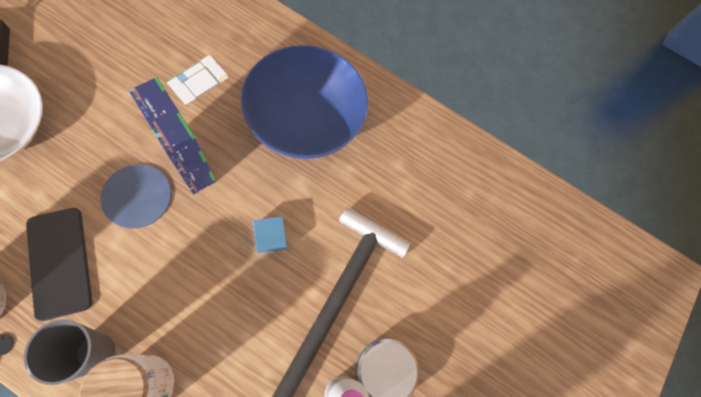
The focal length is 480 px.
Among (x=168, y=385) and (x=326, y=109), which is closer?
(x=168, y=385)

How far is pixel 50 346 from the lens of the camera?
58.1 cm

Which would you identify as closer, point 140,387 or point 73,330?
point 140,387

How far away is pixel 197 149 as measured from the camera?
0.617 m

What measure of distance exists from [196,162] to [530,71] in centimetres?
149.4

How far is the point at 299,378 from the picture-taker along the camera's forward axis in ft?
2.099

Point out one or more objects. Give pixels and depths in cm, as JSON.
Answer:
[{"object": "box", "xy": [173, 134], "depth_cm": 58.1}, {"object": "phone", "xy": [58, 264], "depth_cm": 66.8}, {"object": "cup", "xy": [64, 351], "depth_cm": 61.1}, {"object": "card", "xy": [197, 79], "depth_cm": 79.0}]

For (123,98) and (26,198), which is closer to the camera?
(26,198)

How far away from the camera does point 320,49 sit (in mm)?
757

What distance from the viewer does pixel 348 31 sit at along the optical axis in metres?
1.748

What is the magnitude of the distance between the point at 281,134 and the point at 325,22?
3.683ft

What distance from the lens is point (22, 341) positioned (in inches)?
25.20

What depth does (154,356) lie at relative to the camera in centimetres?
62.8

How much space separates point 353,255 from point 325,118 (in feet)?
0.773

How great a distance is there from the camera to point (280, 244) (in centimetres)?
69.1

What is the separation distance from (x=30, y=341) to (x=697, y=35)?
2.202 metres

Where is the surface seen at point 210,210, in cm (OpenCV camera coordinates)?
(-21.3, 1.8, 72.3)

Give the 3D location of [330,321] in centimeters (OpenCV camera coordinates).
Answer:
(-2.8, 17.2, 66.7)
